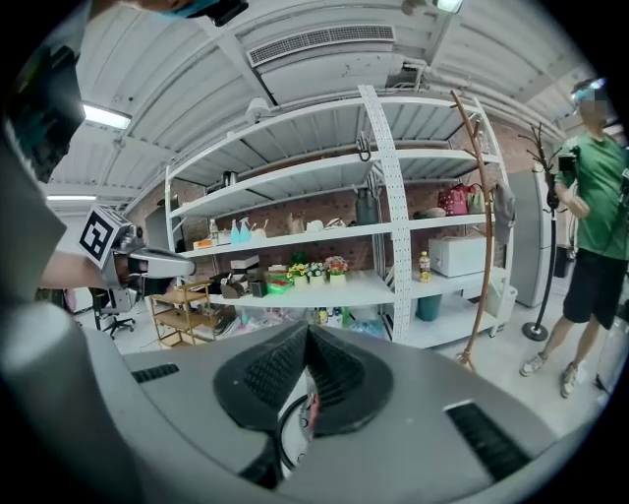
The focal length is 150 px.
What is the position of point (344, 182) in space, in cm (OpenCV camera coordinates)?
(28.0, -60.3, 118.9)

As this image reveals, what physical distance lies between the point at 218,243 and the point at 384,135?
1.39m

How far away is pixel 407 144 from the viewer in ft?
3.83

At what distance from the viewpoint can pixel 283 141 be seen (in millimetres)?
1094

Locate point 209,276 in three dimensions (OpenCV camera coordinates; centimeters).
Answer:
(-149.2, 33.6, 192.6)

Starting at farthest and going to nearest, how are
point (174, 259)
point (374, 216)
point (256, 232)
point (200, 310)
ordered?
point (200, 310), point (256, 232), point (374, 216), point (174, 259)

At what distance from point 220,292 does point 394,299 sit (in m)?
1.43

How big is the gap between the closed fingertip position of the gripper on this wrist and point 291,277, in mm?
1115

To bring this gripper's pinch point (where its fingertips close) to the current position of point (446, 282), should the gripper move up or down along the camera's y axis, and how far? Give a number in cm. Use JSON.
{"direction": "down", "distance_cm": 14.2}

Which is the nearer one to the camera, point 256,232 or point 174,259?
point 174,259

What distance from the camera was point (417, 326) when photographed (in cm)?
101.0

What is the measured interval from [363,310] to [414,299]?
520mm

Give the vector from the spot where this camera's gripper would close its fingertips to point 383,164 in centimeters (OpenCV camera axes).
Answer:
(41.4, -55.2, 61.7)

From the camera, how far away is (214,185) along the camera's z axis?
1.64 metres

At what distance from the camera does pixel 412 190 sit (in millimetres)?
1256

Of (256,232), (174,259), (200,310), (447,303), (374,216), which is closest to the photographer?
(174,259)

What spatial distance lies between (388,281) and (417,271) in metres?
0.33

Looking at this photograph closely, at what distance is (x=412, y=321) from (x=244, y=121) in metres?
2.77

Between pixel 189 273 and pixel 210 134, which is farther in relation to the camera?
pixel 210 134

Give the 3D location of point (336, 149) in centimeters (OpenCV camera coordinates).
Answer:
(24.3, -101.7, 127.6)

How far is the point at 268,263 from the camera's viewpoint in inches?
66.64

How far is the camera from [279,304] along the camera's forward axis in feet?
3.25

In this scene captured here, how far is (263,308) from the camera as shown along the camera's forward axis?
1.52 meters

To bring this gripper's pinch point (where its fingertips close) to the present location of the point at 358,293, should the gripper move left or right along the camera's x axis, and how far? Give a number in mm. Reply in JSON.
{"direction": "right", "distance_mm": 311}

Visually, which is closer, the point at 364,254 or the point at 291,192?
the point at 291,192

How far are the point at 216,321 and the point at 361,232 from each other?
5.180 ft

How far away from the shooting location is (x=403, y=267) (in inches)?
30.97
